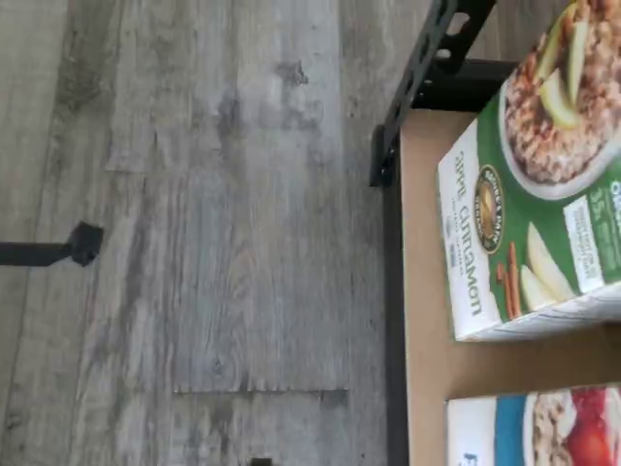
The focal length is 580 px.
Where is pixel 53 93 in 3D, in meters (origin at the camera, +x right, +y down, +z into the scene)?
(-0.226, -0.128, 0.503)

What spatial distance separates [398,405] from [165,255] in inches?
8.40

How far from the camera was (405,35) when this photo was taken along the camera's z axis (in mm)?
550

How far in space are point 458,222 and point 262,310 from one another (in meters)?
0.17

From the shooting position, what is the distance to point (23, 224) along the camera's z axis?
0.47 metres

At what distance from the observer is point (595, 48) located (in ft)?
0.76

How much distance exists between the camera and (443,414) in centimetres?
37.3

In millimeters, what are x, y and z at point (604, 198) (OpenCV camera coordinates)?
(108, -17, 224)

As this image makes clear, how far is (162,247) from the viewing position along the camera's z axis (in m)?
0.47

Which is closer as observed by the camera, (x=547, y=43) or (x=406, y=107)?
(x=547, y=43)

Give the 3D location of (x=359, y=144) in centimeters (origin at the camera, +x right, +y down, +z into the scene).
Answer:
(3.6, -8.7, 51.2)

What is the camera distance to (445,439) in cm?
36.9

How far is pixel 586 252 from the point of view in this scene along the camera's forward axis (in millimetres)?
235

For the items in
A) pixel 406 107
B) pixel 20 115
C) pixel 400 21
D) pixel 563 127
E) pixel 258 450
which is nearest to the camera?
pixel 563 127

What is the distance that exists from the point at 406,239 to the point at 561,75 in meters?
0.17

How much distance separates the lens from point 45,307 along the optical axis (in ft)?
1.47

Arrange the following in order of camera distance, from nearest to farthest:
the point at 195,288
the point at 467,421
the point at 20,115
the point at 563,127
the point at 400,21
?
1. the point at 563,127
2. the point at 467,421
3. the point at 195,288
4. the point at 20,115
5. the point at 400,21

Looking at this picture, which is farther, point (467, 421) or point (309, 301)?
point (309, 301)

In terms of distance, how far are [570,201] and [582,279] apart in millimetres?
33

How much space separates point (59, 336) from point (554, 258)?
0.35 m

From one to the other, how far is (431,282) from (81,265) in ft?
0.88

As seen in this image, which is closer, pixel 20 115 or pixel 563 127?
pixel 563 127

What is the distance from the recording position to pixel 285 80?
52.5cm
